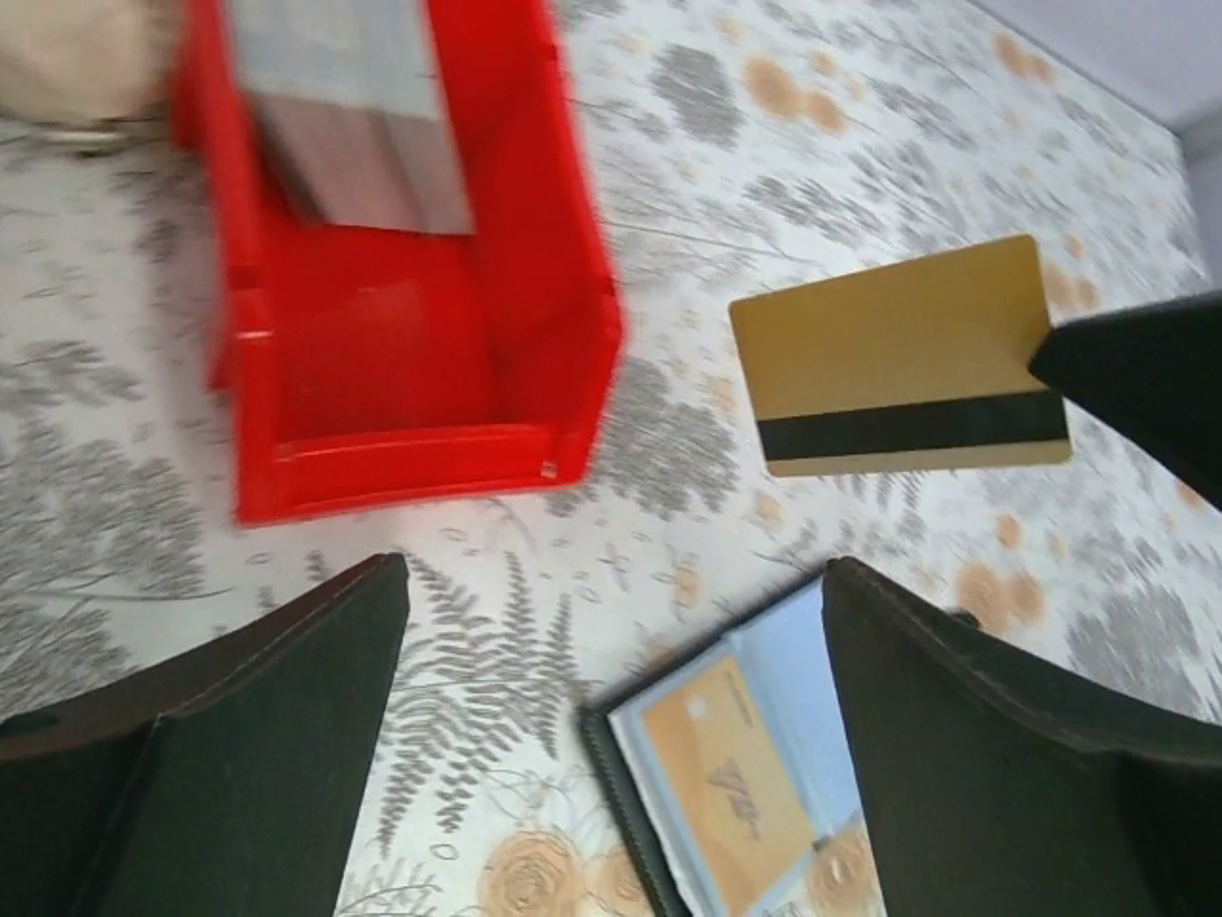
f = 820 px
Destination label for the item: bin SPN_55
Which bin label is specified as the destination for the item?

Bin SPN_55

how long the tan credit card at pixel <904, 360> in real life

about 2.8 inches

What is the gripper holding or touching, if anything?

A gold card with a black stripe.

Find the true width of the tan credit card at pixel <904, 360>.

about 2.0 inches

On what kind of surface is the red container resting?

The red container is resting on a white surface with a printed pattern of leaves and flowers.

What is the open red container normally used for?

It is normally used for holding or storing items.

